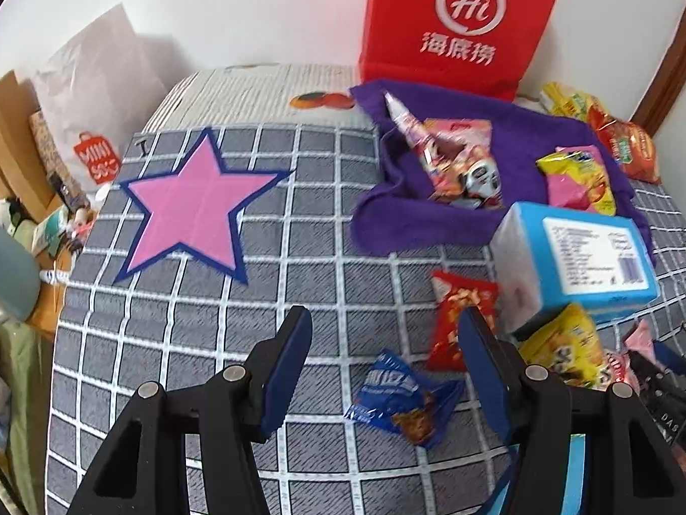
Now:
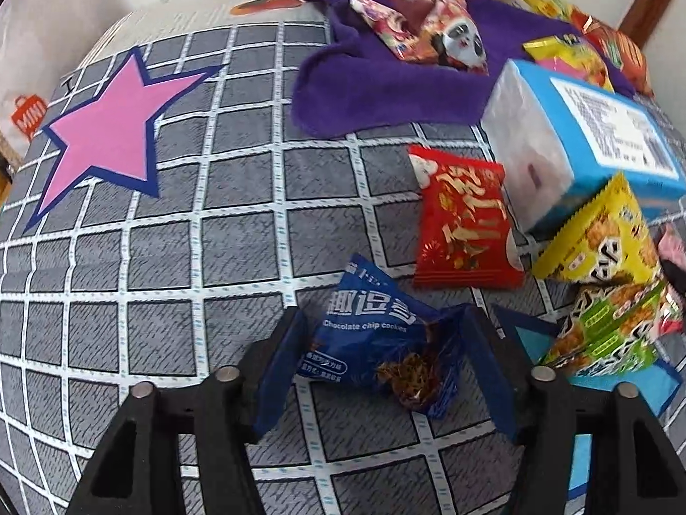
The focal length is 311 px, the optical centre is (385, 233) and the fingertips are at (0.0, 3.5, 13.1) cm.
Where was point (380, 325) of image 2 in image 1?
[394, 391]
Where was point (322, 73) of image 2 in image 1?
[375, 208]
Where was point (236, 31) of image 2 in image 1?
[299, 134]
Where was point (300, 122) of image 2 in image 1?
[357, 243]
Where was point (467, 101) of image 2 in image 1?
[480, 229]
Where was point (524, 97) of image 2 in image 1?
[520, 236]
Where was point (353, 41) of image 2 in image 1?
[399, 185]
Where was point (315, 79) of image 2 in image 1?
[369, 212]
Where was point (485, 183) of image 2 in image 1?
[482, 302]
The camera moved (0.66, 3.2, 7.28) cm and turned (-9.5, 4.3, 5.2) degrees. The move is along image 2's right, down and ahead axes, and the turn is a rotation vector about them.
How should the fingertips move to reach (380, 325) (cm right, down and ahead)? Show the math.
In image 1: (394, 391)
Lens distortion: too large to triangulate
Depth ≈ 10.4 cm
Right of the camera = (x - centre x) · depth / focal length = (380 - 385) · 10.4 / 311 = -0.2 cm
Down from the camera = (y - centre y) · depth / focal length = (325 - 233) · 10.4 / 311 = 3.1 cm
Offset = (right, down, depth) - fingertips = (-0.2, 3.1, 10.4) - (0.0, 3.5, 13.1) = (-0.2, -0.4, -2.7) cm
If I closed now, would that point be between the fingertips? yes
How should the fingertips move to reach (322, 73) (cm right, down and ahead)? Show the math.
In image 1: (375, 208)
Lens distortion: too large to triangulate
Depth ≈ 14.8 cm
Right of the camera ≈ -3.4 cm
Down from the camera ≈ -8.5 cm
Offset = (right, down, depth) - fingertips = (-3.4, -8.5, 14.8) - (0.0, 3.5, 13.1) = (-3.4, -12.0, 1.7) cm
If I closed now, would that point be between the fingertips? no
